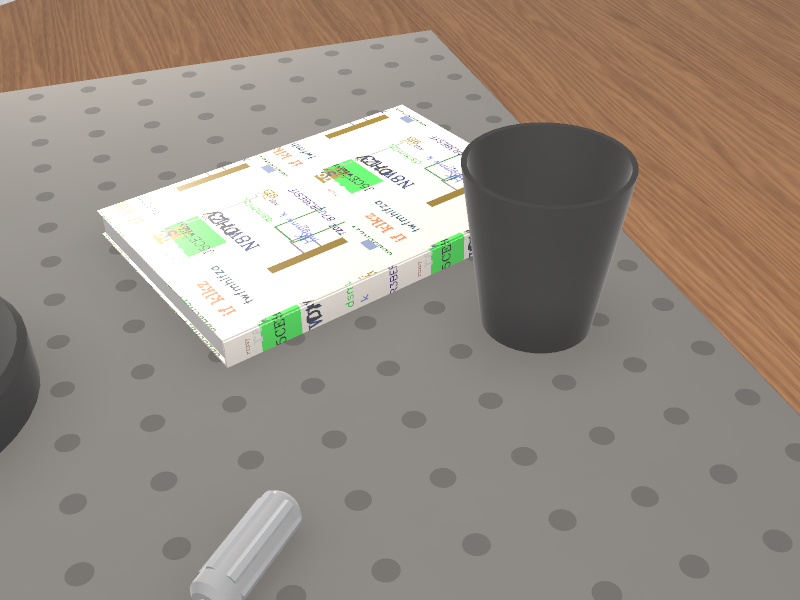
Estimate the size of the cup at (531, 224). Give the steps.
Physical span ≈ 11.9 cm
Edge pixels: (496, 340), (562, 123)
Span in pixels = √((562 − 496)² + (340 − 123)²) = 227 px
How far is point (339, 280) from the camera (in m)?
0.545
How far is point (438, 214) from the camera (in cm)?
59.8
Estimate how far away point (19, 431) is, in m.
0.473
